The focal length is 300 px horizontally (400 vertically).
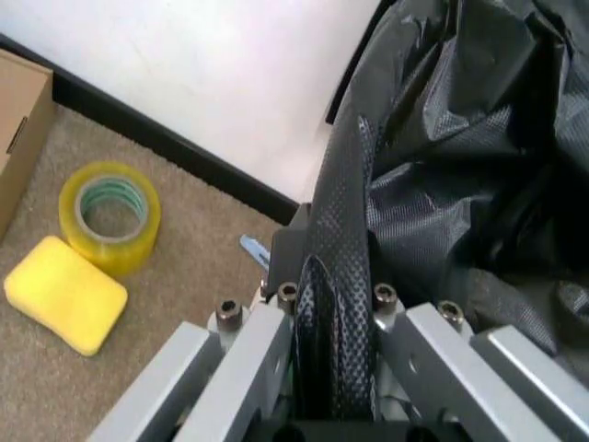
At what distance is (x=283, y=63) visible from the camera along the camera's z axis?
1.376 ft

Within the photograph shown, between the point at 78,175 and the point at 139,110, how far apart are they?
12.3 cm

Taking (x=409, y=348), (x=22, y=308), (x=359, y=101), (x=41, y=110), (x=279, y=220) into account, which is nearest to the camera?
(x=409, y=348)

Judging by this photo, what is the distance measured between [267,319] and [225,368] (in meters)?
0.02

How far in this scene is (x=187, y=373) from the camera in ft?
0.22

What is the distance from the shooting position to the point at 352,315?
0.281 feet

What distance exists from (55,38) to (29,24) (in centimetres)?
3.1

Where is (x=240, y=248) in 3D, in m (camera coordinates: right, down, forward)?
(-0.093, 0.033, 0.530)

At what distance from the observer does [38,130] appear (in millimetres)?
428

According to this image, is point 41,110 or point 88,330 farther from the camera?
point 41,110

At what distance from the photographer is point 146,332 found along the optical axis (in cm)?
39.3

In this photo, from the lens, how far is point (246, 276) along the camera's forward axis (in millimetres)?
508

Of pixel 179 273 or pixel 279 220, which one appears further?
pixel 279 220

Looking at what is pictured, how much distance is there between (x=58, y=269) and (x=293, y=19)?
37.2cm

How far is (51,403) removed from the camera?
0.32 metres

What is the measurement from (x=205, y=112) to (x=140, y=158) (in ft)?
0.45

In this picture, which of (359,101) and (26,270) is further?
(26,270)

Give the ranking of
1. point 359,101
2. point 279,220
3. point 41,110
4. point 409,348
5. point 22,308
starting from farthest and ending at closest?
point 279,220
point 41,110
point 22,308
point 359,101
point 409,348

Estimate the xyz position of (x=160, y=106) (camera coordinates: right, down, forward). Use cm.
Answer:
(-21.6, -14.2, 48.1)

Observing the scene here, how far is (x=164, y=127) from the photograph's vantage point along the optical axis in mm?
505

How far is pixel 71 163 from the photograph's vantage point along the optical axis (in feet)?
1.50

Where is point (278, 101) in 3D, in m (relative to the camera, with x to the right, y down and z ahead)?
(-0.023, -0.139, 0.456)

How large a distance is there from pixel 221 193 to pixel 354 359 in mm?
511
